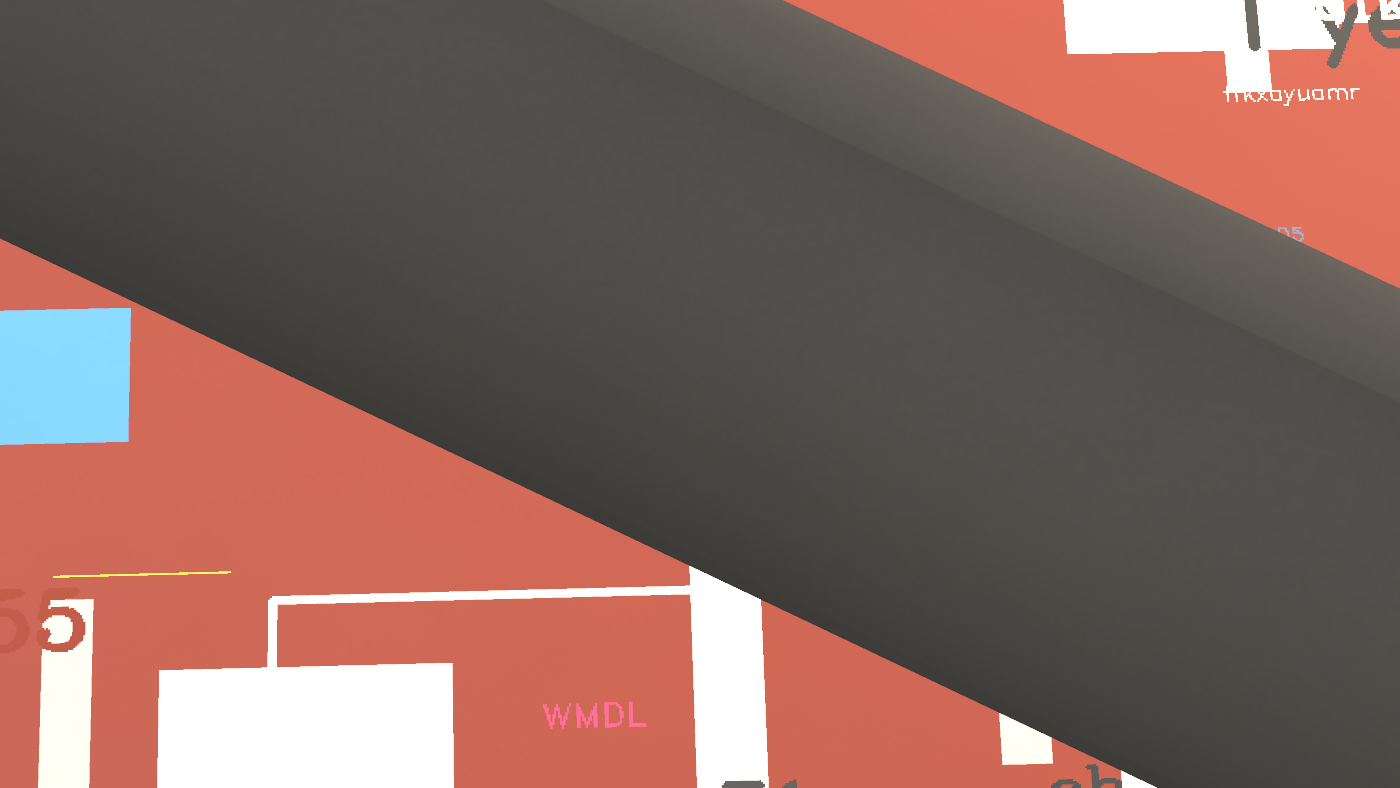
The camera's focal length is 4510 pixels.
Measured from the camera, the surface at column 1079, row 470 is 39 centimeters away.
The range from the camera to the surface at column 822, row 6 is 81 centimeters.
Between the surface at column 1250, row 12 and the surface at column 855, row 547, the one lying at greater depth is the surface at column 1250, row 12.
